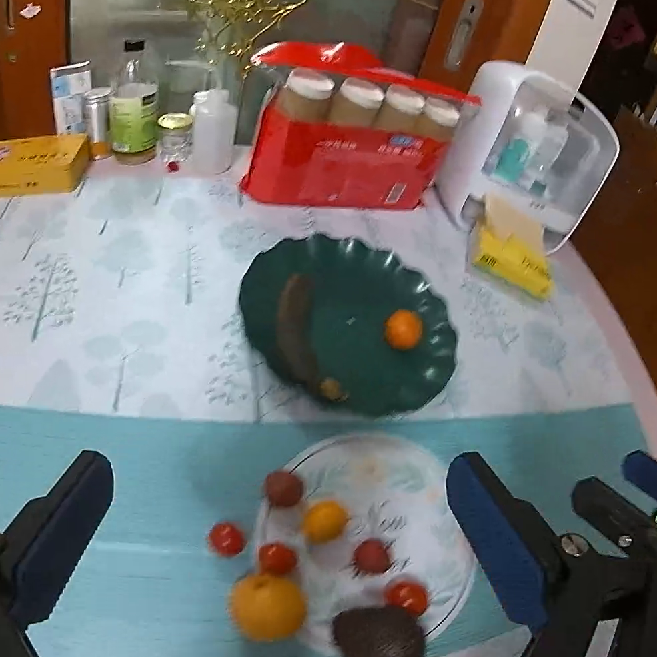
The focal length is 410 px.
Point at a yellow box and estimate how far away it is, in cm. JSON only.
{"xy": [45, 164], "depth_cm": 46.9}
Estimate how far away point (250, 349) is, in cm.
40.1
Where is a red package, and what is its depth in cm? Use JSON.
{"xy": [301, 164], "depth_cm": 48.9}
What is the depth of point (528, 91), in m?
0.487
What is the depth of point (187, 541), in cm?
28.3
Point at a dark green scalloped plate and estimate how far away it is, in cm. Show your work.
Location: (361, 284)
Opposite edges: (245, 274), (453, 368)
Size in the image = √((453 − 245)² + (368 − 274)²) = 228 px
Physical size ≈ 24.1 cm
Distance = focal length × physical size ÷ size in the image = 410 × 24.1 ÷ 228 = 43.3 cm
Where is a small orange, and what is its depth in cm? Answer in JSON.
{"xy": [405, 323], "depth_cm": 40.8}
